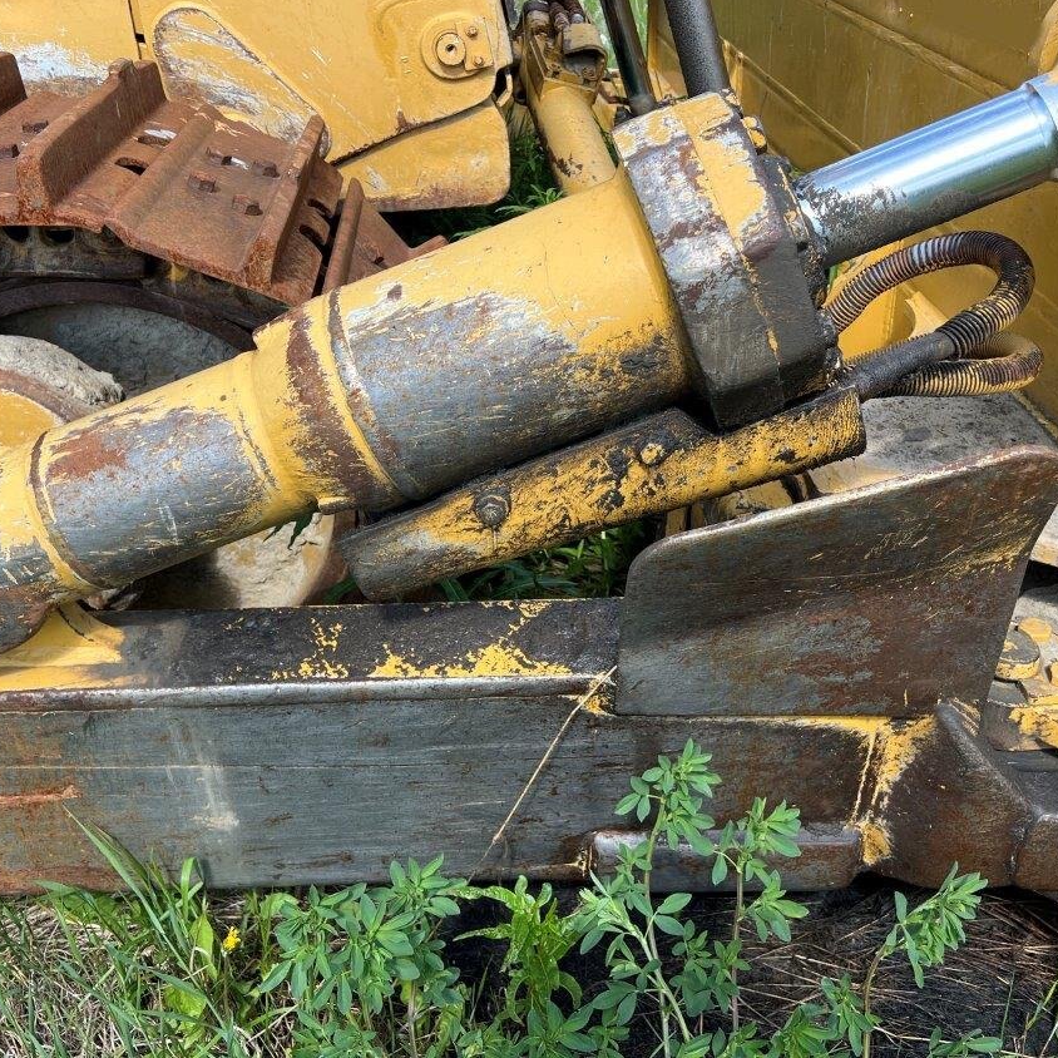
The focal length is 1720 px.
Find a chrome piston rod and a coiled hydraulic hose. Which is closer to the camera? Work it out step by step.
Chrome piston rod: pixel (939, 169), depth ≈ 179.2 cm
Coiled hydraulic hose: pixel (955, 337), depth ≈ 197.8 cm
Compare the depths: 179.2 < 197.8
Closer to the camera: chrome piston rod
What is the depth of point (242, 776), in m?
2.048
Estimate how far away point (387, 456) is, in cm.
183.1
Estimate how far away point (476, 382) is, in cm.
178.4
